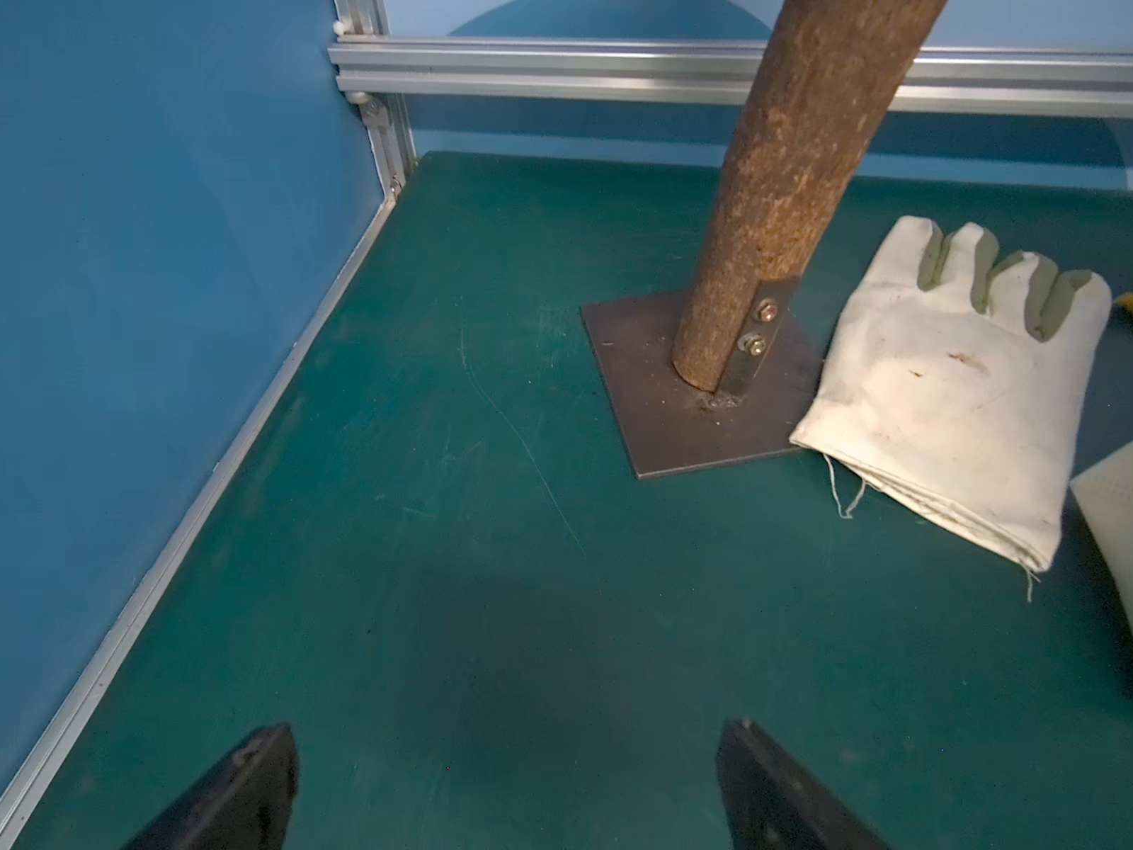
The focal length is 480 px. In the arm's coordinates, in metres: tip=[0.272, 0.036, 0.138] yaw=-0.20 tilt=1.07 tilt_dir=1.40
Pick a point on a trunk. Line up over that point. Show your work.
Trunk: pixel (788, 161)
Going straight down, the gripper lands at: (529, 774)
Error right in the picture ~ 0.112 m
Error up in the picture ~ 0.184 m
Picture right, in the arm's axes = (cos(yaw), sin(yaw)) = (cos(-0.20), sin(-0.20)) = (0.980, -0.199)
Picture up, in the arm's axes = (-sin(yaw), cos(yaw)) = (0.199, 0.980)
Move = error right * picture right + error up * picture up = 0.112 * (0.980, -0.199) + 0.184 * (0.199, 0.980) = (0.146, 0.158) m
Goal = tip + move = (0.272, 0.036) + (0.146, 0.158) = (0.418, 0.194) m
Distance to move = sqrt(0.146**2 + 0.158**2) = 0.215 m
Lined up before the move (within 0.02 m)? 0.215 >= 0.02, so no
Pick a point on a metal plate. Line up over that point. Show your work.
Metal plate: pixel (669, 420)
Going straight down, the gripper lands at: (529, 774)
Error right in the picture ~ 0.089 m
Error up in the picture ~ 0.166 m
Picture right, in the arm's axes = (cos(yaw), sin(yaw)) = (cos(-0.20), sin(-0.20)) = (0.980, -0.199)
Picture up, in the arm's axes = (-sin(yaw), cos(yaw)) = (0.199, 0.980)
Move = error right * picture right + error up * picture up = 0.089 * (0.980, -0.199) + 0.166 * (0.199, 0.980) = (0.120, 0.145) m
Goal = tip + move = (0.272, 0.036) + (0.120, 0.145) = (0.392, 0.181) m
Distance to move = sqrt(0.120**2 + 0.145**2) = 0.188 m
Lined up before the move (within 0.02 m)? 0.188 >= 0.02, so no
